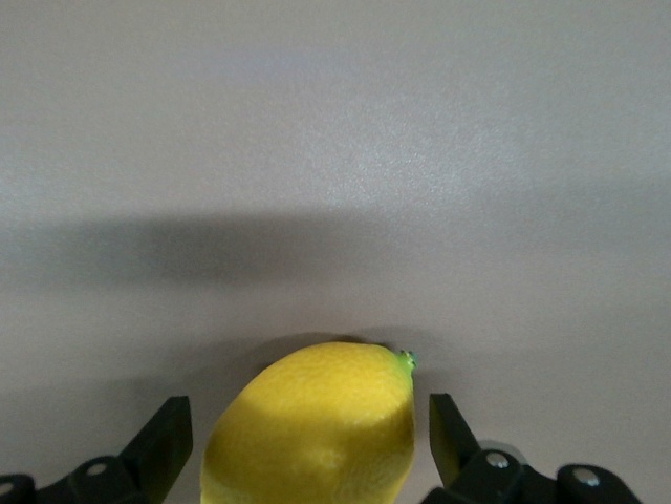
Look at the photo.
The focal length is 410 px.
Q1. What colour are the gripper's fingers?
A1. Black

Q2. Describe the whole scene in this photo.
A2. A lemon sits on a plain grey surface at the bottom of the view, between two black gripper fingers. Soft shadows fall across the surface, and the rest of it is empty.

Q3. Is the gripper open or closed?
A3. The gripper is open.

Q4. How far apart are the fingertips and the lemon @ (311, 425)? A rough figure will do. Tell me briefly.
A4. It measures 4 cm.

